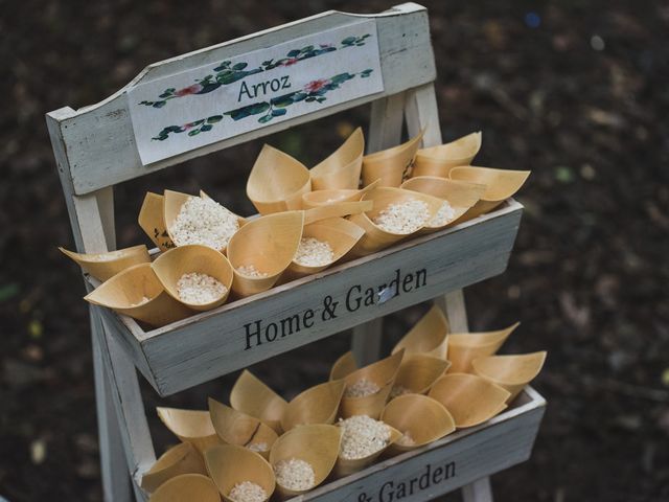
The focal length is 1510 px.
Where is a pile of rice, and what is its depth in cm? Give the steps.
Position in the image: (204, 224)
Edge pixels: (174, 223), (238, 225)
Size in pixels = sqrt((238 - 174)^2 + (225 - 223)^2) = 64 px
Real size: about 5.9 cm
Depth = focal length * real size / size in pixels = 1510 * 5.9 / 64 = 139.2 cm
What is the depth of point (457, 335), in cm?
158.5
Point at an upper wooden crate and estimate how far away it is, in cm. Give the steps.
Position in the image: (312, 300)
Edge pixels: (136, 363), (515, 234)
Size in pixels = sqrt((515 - 136)^2 + (363 - 234)^2) = 400 px
Real size: about 36.4 cm
Depth = focal length * real size / size in pixels = 1510 * 36.4 / 400 = 137.4 cm
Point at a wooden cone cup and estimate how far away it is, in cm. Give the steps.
Position in the image: (135, 294)
Edge pixels: (98, 286), (191, 313)
Size in pixels = sqrt((191 - 98)^2 + (313 - 286)^2) = 97 px
Real size: about 8.5 cm
Depth = focal length * real size / size in pixels = 1510 * 8.5 / 97 = 132.3 cm
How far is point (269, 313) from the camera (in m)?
1.34
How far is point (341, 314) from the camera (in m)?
1.39
